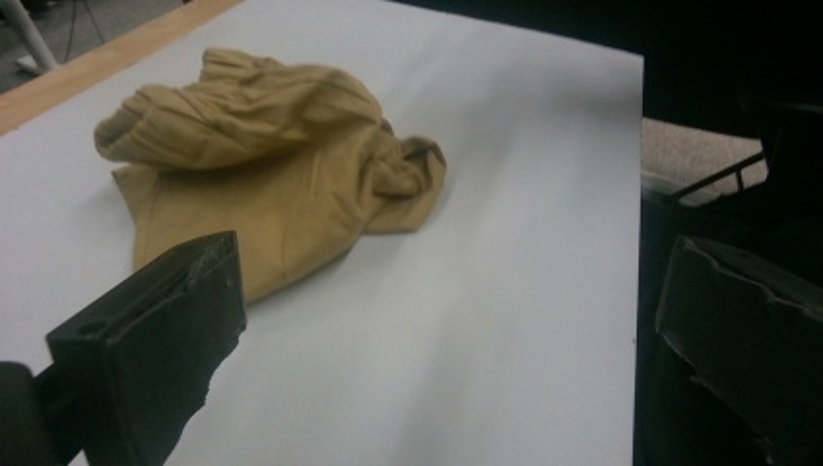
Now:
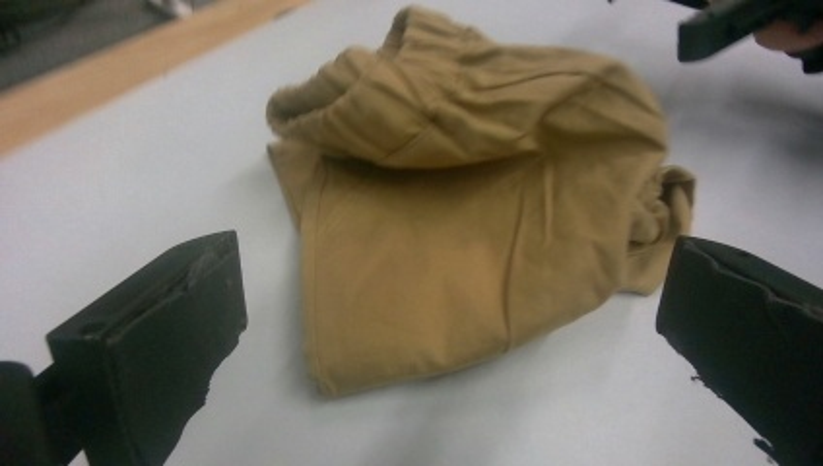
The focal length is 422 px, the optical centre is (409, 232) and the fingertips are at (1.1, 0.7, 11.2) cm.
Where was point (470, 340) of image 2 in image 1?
[259, 276]
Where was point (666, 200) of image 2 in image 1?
[420, 162]
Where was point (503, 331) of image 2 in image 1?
[281, 265]
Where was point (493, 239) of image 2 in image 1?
[282, 207]
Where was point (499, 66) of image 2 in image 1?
[265, 84]
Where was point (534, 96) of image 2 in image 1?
[281, 100]
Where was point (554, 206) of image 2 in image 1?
[317, 175]
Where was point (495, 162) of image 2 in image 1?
[281, 153]
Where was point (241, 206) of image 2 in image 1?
[91, 222]
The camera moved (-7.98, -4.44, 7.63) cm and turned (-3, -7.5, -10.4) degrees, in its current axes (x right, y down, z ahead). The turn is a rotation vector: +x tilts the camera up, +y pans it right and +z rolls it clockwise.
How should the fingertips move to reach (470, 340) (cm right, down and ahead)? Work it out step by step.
Same point in image 1: (259, 276)
Lens distortion: small
Without the rotation = (259, 276) rotated by (3, 7.5, 10.4) degrees = (316, 231)
Shift in x = 316 - 470 = -154 px
Pixels from centre = 316 - 409 = -93 px
Depth = (focal length * move right - pixels from centre * move ahead) / shift = (422 * (-7.98) - (-93) * 7.63) / (-154) = (-3367.56 - (-709.59)) / (-154) = -2657.97 / (-154) = 17.3 cm
Right of the camera = (x - centre x) * depth / focal length = (470 - 409) * 17.3 / 422 = 2.5 cm
Down from the camera = (y - centre y) * depth / focal length = (340 - 232) * 17.3 / 422 = 4.4 cm
Offset = (right, down, depth) - fingertips = (2.5, 4.4, 17.3) - (1.1, 0.7, 11.2) = (1.4, 3.7, 6.1) cm
Between the fingers? no
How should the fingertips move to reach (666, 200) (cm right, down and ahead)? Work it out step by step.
Same point in image 1: (420, 162)
Lens distortion: small
Without the rotation = (420, 162) rotated by (3, 7.5, 10.4) degrees = (491, 146)
Shift in x = 491 - 666 = -175 px
Pixels from centre = 491 - 409 = 82 px
Depth = (focal length * move right - pixels from centre * move ahead) / shift = (422 * (-7.98) - 82 * 7.63) / (-175) = (-3367.56 - 625.66) / (-175) = -3993.22 / (-175) = 22.8 cm
Right of the camera ≈ 14.0 cm
Down from the camera ≈ -1.7 cm
Offset = (right, down, depth) - fingertips = (14.0, -1.7, 22.8) - (1.1, 0.7, 11.2) = (12.9, -2.4, 11.6) cm
Between the fingers? no
